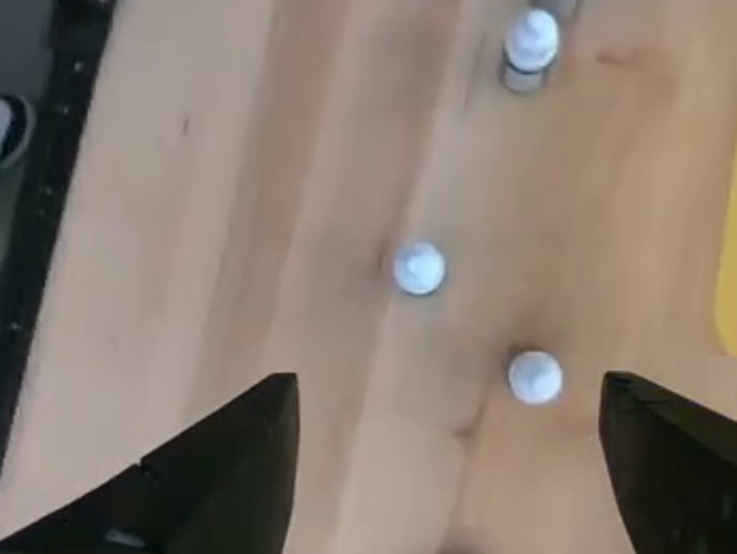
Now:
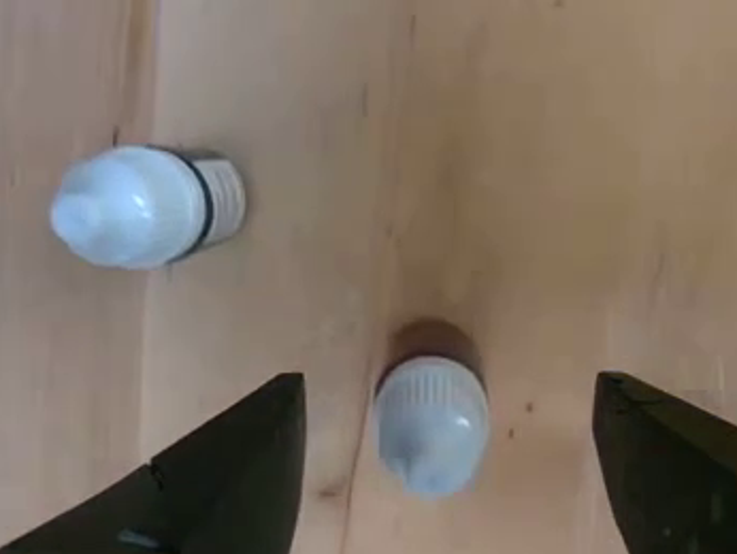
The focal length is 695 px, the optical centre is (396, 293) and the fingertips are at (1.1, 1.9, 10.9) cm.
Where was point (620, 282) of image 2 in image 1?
[625, 334]
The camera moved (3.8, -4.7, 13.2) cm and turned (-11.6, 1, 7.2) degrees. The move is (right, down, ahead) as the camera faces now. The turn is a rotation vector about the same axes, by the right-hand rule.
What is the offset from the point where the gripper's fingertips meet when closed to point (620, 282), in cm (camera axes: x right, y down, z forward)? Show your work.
Same point in image 1: (625, 334)
Lens distortion: small
With the camera's turn undone = (625, 334) rotated by (11.6, -1, -7.2) degrees = (609, 164)
Shift in y = 164 - 282 = -118 px
Pixels from centre = 164 - 293 = -129 px
Depth = (focal length * move down - pixels from centre * move ahead) / shift = (695 * (-4.7) - (-129) * 13.2) / (-118) = (-3266.5 - (-1702.8)) / (-118) = -1563.7 / (-118) = 13.3 cm
Right of the camera = (x - centre x) * depth / focal length = (620 - 396) * 13.3 / 695 = 4.3 cm
Down from the camera = (y - centre y) * depth / focal length = (282 - 293) * 13.3 / 695 = -0.2 cm
From the fingertips = (right, down, depth) - fingertips = (4.3, -0.2, 13.3) - (1.1, 1.9, 10.9) = (3.2, -2.1, 2.4) cm
Between the fingers? no
